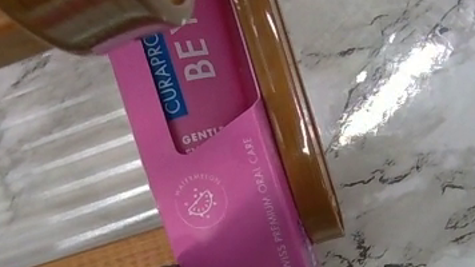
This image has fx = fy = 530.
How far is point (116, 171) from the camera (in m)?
0.210
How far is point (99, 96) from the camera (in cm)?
20.8
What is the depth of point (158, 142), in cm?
15.1
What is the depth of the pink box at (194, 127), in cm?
15.3
